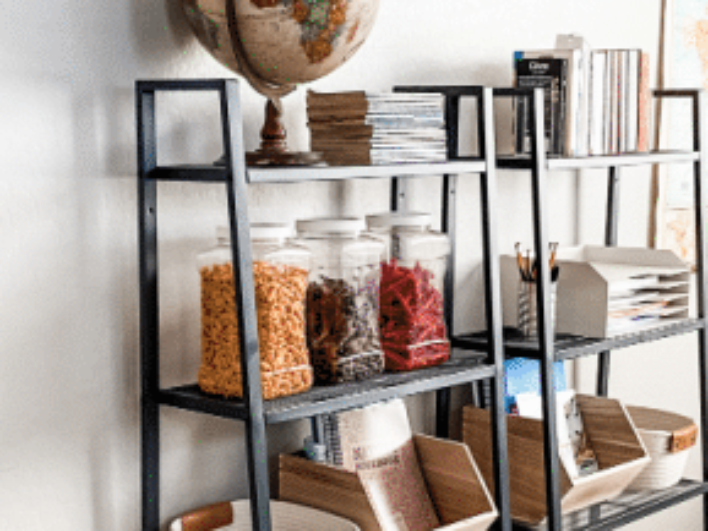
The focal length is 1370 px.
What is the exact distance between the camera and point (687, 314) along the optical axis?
290 centimetres

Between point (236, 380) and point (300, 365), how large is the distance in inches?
4.0

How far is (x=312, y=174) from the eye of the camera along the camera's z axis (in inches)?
78.5

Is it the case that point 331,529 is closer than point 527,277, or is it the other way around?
point 331,529

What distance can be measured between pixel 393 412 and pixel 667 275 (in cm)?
73

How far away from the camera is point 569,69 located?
255 cm

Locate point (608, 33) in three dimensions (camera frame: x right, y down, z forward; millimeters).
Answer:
(547, -496, 3048)

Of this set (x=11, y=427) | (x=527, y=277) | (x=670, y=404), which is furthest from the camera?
(x=670, y=404)

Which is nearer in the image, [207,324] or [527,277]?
[207,324]

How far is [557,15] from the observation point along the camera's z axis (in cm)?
290

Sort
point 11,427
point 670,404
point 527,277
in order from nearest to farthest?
1. point 11,427
2. point 527,277
3. point 670,404

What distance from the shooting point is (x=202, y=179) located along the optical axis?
1.93m

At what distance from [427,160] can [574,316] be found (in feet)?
2.06

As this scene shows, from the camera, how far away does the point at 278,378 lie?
1.98 m

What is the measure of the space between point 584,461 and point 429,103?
3.11 feet

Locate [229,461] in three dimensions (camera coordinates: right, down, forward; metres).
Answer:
(-0.21, 0.33, 2.28)

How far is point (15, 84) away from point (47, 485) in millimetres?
577

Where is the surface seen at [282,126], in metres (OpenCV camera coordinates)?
(-0.11, -0.22, 2.18)

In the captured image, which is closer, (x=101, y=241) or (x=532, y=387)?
(x=101, y=241)

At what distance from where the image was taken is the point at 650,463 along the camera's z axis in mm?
2781

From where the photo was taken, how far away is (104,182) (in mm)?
2032

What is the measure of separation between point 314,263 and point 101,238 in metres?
0.33

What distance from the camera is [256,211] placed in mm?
2260
